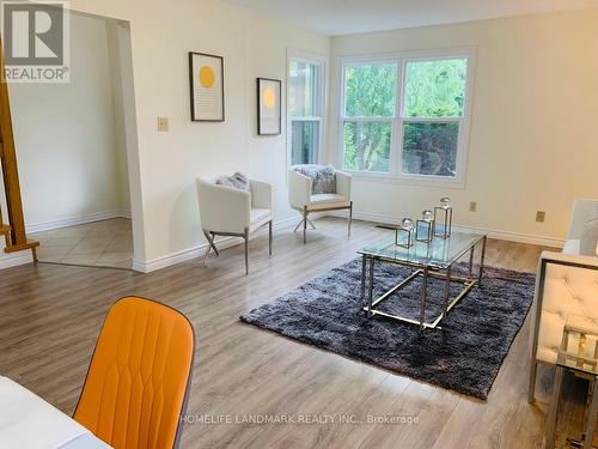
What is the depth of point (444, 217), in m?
3.631
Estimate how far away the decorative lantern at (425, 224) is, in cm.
348.1
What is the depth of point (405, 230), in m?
3.324
